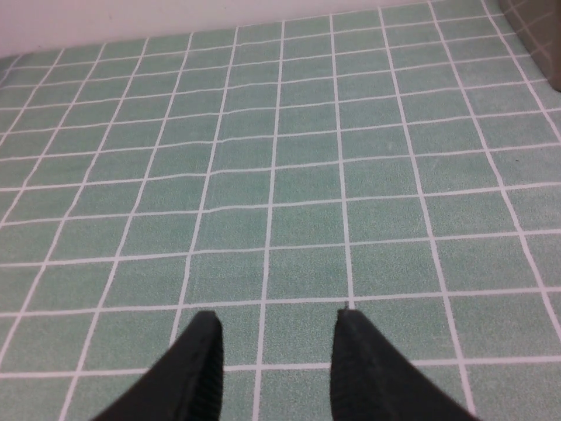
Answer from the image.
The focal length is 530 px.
Give me the direct distance from point (228, 194) to point (342, 146). I need it in m. A rough figure will do. -> 0.09m
For this image, is point (484, 113) less than 0.25m away from the camera? (yes/no) -> no
Which is nearer to the camera, would you say: point (356, 148) or point (56, 269)? -> point (56, 269)
